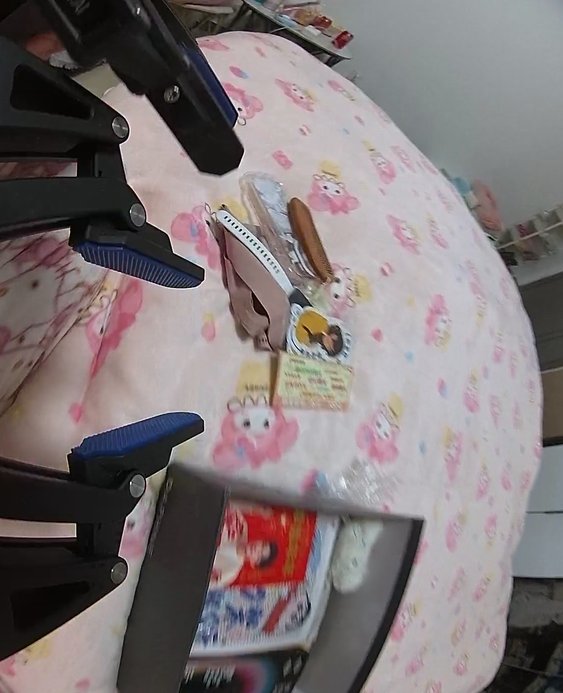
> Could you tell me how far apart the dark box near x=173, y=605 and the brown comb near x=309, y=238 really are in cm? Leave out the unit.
37.5
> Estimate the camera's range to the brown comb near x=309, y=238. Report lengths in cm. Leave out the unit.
34.7
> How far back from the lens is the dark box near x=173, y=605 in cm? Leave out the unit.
13.9
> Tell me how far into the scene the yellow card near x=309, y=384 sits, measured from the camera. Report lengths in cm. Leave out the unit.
32.3
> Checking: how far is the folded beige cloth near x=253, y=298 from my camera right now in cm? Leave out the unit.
28.8
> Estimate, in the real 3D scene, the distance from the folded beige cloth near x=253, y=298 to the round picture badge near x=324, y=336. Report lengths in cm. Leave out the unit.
9.3
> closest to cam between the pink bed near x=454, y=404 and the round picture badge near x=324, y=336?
round picture badge
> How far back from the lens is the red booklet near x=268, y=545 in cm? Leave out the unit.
22.9
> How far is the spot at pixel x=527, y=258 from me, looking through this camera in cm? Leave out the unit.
179.2
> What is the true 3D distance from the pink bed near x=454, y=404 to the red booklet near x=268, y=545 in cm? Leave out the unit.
43.6
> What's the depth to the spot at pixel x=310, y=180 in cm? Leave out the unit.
38.9
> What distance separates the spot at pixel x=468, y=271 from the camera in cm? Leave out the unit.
63.2
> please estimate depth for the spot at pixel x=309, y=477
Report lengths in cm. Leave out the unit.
30.7
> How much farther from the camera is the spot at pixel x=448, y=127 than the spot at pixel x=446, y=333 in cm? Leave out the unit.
89.8
